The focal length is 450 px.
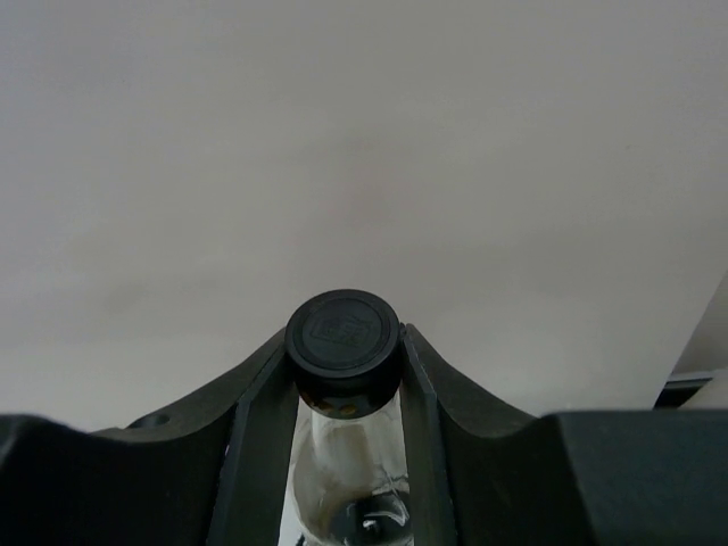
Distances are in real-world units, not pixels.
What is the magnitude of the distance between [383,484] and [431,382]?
0.105 metres

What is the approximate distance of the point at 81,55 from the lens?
0.840 ft

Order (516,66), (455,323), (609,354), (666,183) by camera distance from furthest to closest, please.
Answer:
(609,354)
(455,323)
(666,183)
(516,66)

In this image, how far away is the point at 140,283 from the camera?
38.7 centimetres

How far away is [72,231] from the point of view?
34.7 cm

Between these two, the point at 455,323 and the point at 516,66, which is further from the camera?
the point at 455,323

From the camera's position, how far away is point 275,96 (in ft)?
0.899

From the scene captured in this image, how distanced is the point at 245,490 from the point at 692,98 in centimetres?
33.2

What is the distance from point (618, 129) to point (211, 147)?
26.8 cm

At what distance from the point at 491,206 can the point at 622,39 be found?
0.127m

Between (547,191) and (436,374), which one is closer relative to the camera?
(436,374)

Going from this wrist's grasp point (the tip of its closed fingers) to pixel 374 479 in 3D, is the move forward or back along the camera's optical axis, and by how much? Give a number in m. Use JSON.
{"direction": "forward", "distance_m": 0.028}

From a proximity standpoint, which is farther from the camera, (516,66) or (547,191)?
(547,191)

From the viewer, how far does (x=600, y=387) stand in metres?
0.496

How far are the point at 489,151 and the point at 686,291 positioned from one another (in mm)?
242

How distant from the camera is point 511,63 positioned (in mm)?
261

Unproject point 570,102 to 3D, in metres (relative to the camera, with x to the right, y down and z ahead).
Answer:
(0.127, -0.108, 0.277)

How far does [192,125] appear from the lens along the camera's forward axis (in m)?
0.287

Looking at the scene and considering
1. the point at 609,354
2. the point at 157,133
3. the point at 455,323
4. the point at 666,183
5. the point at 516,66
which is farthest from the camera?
the point at 609,354

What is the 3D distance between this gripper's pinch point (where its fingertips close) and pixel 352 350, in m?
0.025

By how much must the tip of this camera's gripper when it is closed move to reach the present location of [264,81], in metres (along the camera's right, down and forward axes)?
(-0.056, -0.136, 0.118)

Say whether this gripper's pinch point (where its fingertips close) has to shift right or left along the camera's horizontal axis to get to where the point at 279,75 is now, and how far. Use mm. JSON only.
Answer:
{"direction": "left", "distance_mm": 46}

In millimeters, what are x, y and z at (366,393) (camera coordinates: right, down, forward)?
(0, 33, 127)

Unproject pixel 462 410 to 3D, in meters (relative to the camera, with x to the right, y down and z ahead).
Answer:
(0.017, 0.023, 0.079)

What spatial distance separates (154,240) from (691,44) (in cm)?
38.1

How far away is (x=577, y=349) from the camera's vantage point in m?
0.450

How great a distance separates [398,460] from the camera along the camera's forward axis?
17.8 cm
